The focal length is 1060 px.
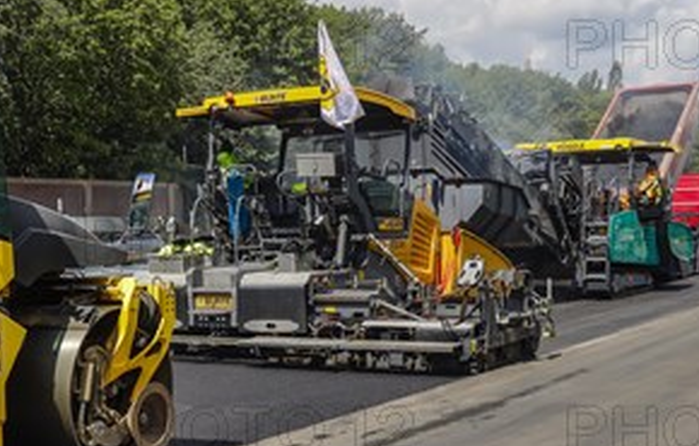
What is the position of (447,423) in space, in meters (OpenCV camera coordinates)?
(0.73, 1.51, 7.91)

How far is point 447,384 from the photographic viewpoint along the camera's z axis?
983 cm

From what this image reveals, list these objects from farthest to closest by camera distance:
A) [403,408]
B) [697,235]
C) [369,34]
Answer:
[369,34] → [697,235] → [403,408]

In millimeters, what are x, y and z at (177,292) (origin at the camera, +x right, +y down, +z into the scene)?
(-1829, 742, 11141)

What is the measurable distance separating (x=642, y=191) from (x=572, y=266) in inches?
106

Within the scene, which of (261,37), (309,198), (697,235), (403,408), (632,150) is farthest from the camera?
(261,37)

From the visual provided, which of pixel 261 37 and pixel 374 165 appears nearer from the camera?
pixel 374 165

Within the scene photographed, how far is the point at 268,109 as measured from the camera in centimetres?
1106

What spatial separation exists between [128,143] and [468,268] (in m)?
24.7

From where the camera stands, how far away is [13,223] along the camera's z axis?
19.2 feet

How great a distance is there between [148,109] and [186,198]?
21.8 m

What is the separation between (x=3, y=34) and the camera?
27.7m

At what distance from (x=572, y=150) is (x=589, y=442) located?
13593 mm

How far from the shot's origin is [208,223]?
37.6 feet

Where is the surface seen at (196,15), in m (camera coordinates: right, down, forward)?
(-6.27, -8.45, 43.62)

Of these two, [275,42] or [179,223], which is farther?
[275,42]

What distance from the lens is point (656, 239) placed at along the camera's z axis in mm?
21254

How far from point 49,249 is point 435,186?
6394mm

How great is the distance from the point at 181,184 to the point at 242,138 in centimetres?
91

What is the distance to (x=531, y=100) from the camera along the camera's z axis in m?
42.2

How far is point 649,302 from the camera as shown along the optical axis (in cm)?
1884

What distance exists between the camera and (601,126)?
27.0m

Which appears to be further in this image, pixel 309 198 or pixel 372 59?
pixel 372 59
